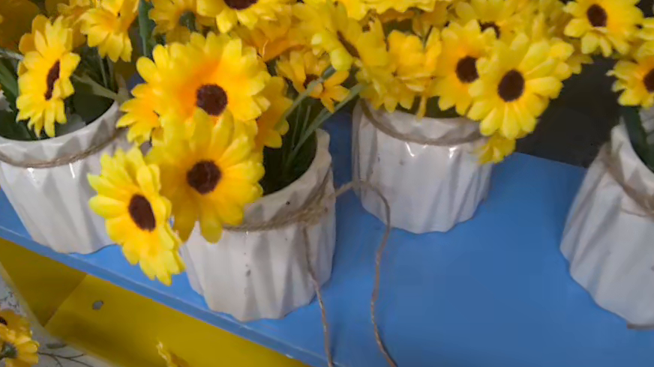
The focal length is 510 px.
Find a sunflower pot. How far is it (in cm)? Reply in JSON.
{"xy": [248, 273], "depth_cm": 25.8}
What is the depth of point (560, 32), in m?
0.229
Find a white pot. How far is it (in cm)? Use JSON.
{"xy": [433, 180], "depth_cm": 29.7}
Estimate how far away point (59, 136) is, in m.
0.280
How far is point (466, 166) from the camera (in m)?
0.294
